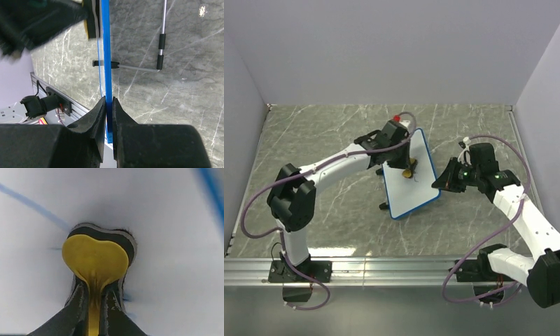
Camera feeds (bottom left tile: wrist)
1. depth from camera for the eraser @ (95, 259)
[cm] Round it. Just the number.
13
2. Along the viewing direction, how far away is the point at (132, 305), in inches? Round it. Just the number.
7
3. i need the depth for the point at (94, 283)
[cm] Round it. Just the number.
13
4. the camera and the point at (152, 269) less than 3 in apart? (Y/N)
N.
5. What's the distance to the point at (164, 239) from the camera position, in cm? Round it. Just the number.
15
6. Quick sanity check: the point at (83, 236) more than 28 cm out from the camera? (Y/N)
N.
